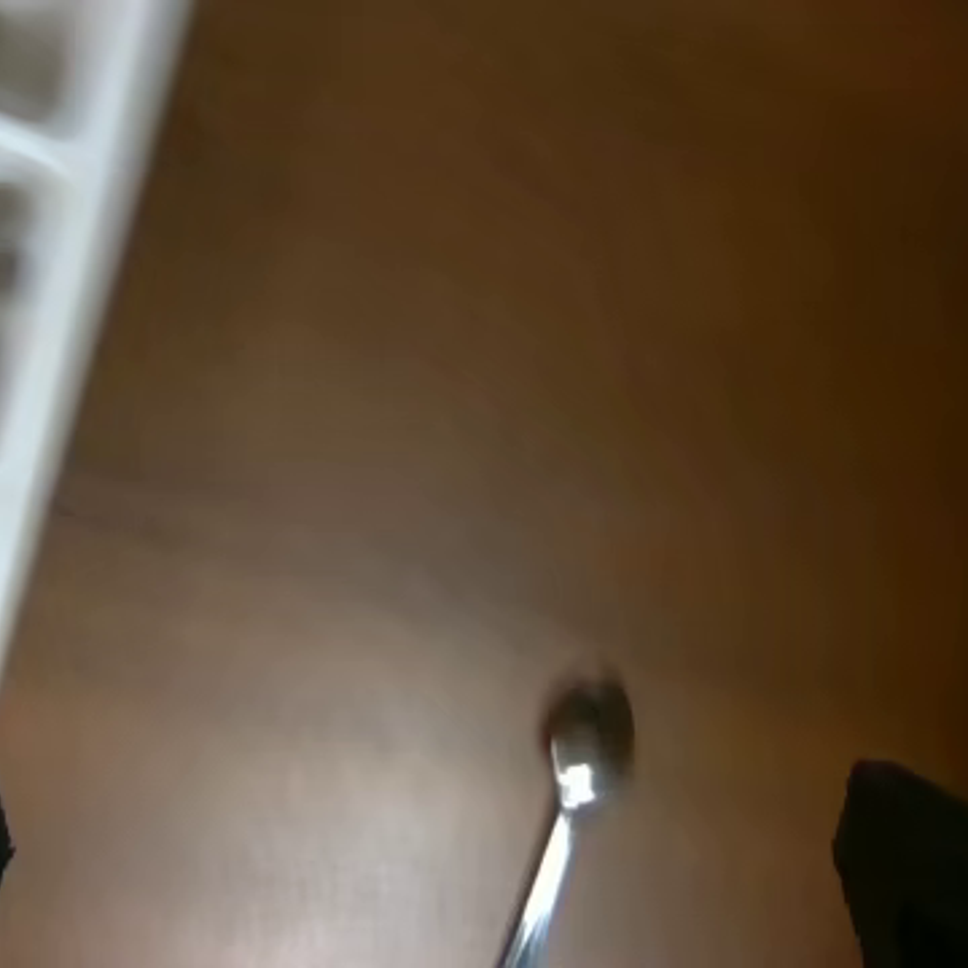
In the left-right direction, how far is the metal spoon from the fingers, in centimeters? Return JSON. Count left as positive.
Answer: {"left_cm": -8.3}
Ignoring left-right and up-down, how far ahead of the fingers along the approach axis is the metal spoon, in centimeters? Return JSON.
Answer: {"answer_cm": 25.8}
